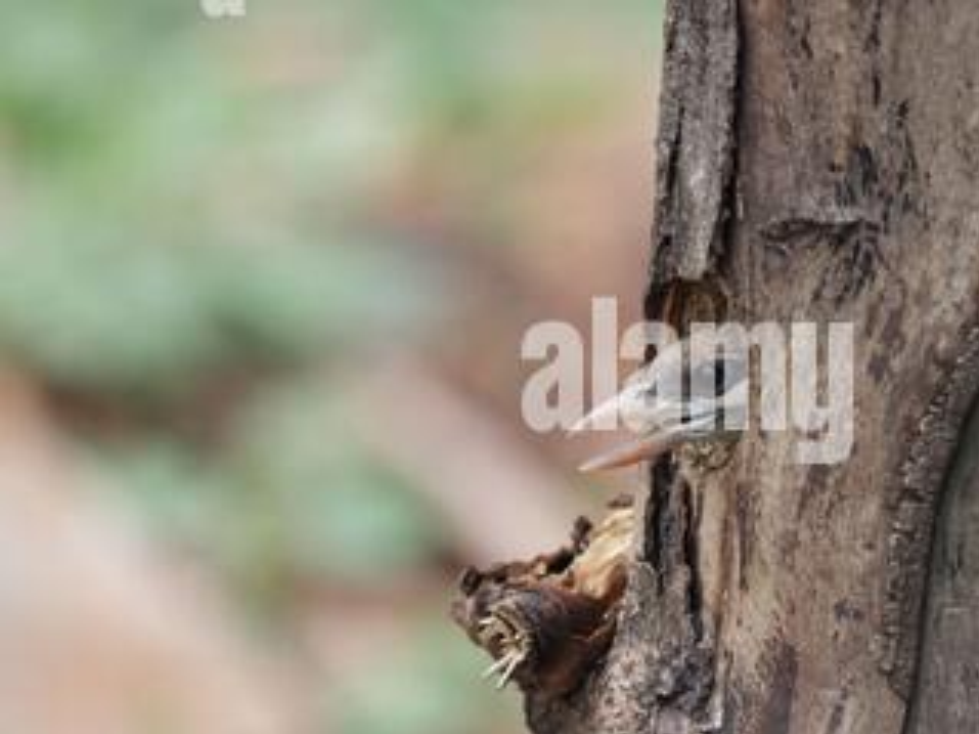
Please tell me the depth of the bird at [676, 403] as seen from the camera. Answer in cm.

97.1 cm.

